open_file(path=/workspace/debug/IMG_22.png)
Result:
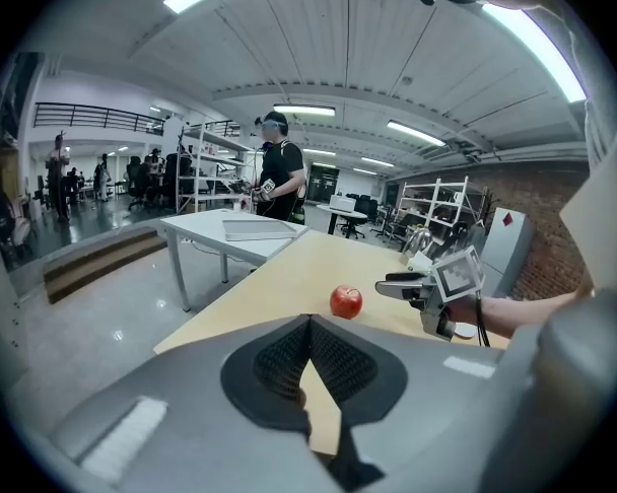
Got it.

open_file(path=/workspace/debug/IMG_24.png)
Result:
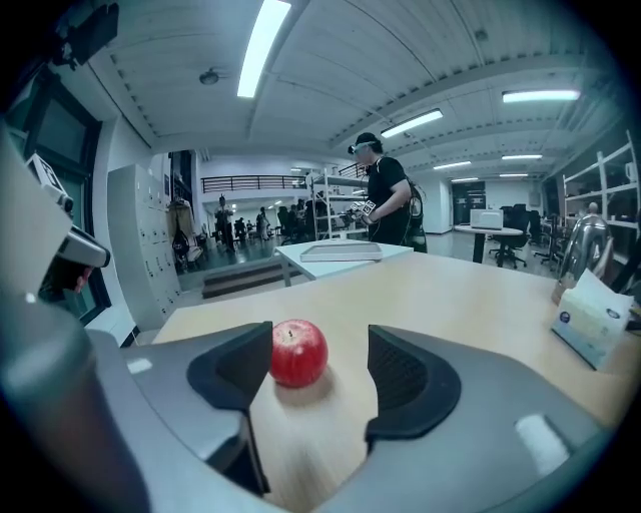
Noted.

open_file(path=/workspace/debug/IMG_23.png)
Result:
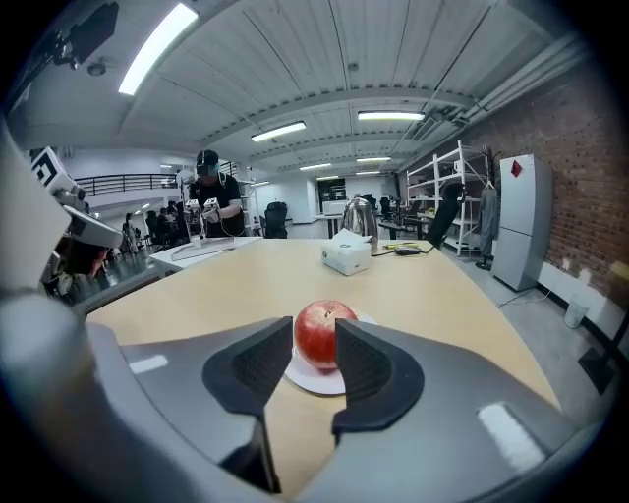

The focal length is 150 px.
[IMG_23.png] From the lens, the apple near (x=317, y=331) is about 14 cm away.
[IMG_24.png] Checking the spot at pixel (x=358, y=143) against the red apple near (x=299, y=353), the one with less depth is the red apple near (x=299, y=353).
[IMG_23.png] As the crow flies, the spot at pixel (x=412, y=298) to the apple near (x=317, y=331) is 24 cm.
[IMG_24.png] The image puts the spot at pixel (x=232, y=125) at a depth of 205 cm.
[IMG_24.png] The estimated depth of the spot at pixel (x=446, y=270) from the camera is 43 cm.
